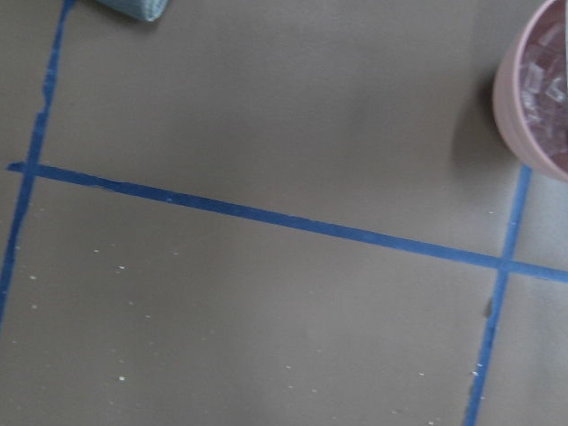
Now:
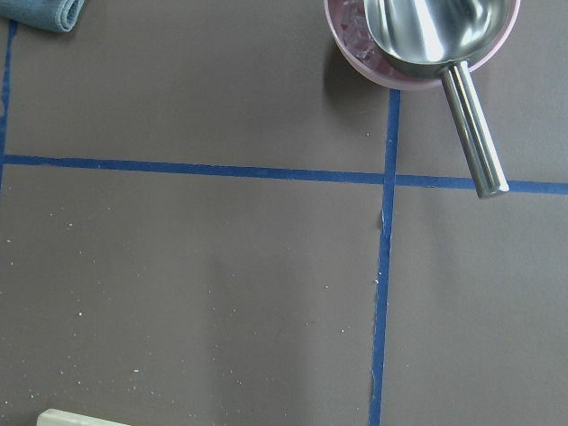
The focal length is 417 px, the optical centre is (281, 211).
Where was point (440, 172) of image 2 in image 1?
[556, 265]
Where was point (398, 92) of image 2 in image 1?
[529, 171]
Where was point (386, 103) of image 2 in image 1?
[515, 180]
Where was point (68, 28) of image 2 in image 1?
[152, 17]
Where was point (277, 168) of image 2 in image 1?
[386, 234]
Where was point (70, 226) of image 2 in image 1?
[122, 268]
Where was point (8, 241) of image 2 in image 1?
[32, 277]
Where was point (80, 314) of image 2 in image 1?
[121, 379]
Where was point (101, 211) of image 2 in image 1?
[165, 255]
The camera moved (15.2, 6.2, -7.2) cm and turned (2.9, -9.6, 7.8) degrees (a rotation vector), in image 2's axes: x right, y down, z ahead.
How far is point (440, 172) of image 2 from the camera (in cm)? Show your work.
In image 1: (556, 265)
Lens distortion: small
Corrected for the turn = (556, 265) rotated by (-2.9, 9.6, -7.8) degrees = (679, 247)
Shift in x = 679 − 440 = 239 px
Pixels from centre = 679 − 281 = 398 px
Depth = (focal length × move right − pixels from centre × move ahead) / shift = (417 × 15.2 − 398 × (-7.2)) / 239 = (6338.4 − (-2865.6)) / 239 = 9204 / 239 = 38.5 cm
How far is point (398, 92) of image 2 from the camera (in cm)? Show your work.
In image 1: (529, 171)
Lens distortion: small
Corrected for the turn = (529, 171) rotated by (-2.9, 9.6, -7.8) degrees = (625, 146)
Shift in x = 625 − 398 = 227 px
Pixels from centre = 625 − 281 = 344 px
Depth = (focal length × move right − pixels from centre × move ahead) / shift = (417 × 15.2 − 344 × (-7.2)) / 227 = (6338.4 − (-2476.8)) / 227 = 8815.2 / 227 = 38.8 cm
